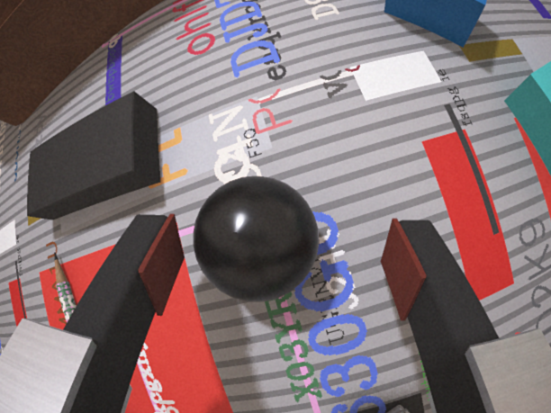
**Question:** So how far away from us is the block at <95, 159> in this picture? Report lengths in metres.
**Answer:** 0.12

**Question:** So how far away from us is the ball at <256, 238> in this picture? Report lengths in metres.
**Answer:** 0.08

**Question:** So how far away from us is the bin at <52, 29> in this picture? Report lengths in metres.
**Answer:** 0.13

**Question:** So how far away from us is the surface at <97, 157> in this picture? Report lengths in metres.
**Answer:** 0.12

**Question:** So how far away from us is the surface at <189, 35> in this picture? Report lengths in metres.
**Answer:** 0.15

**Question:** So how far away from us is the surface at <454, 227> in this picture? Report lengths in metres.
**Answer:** 0.10

